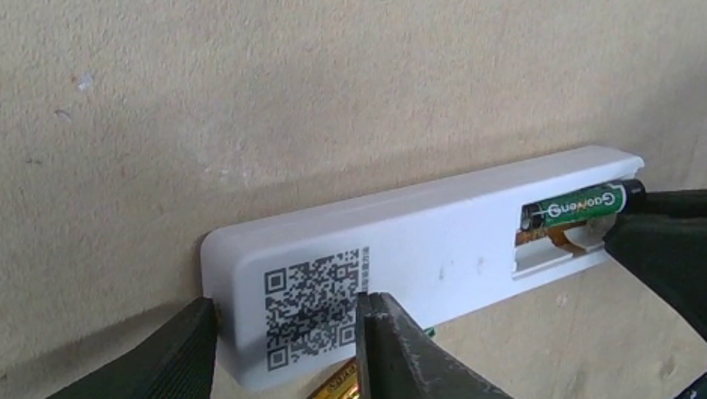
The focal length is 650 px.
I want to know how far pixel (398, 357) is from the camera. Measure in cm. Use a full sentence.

In camera coordinates, pixel (398, 357) has a depth of 10.3 cm.

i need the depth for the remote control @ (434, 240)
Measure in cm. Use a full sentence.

The remote control @ (434, 240) appears at a camera distance of 16.8 cm.

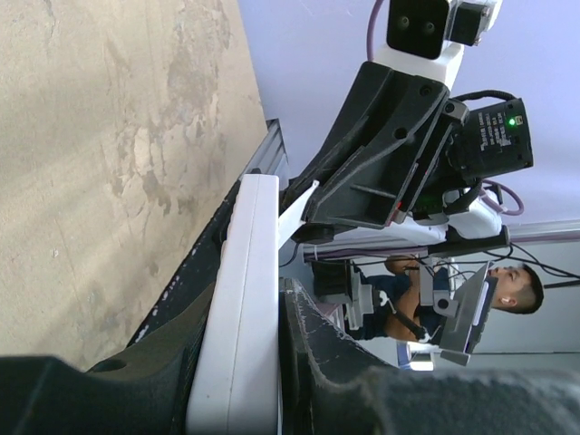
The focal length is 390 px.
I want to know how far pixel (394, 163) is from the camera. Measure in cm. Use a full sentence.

In camera coordinates, pixel (394, 163) has a depth of 26.0 cm.

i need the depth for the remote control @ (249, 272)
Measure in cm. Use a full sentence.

The remote control @ (249, 272) appears at a camera distance of 12.1 cm.

